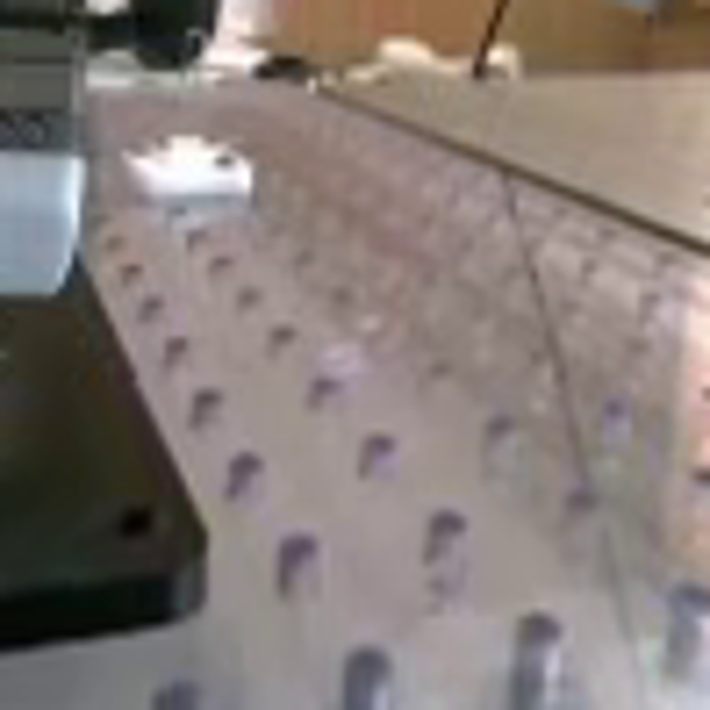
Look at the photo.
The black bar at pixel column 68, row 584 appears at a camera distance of 4.8 in.
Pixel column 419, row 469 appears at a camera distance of 6.9 in.
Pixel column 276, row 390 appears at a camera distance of 7.8 in.
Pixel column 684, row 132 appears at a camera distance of 19.2 in.
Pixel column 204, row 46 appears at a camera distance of 44.7 in.
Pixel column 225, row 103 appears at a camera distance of 19.8 in.
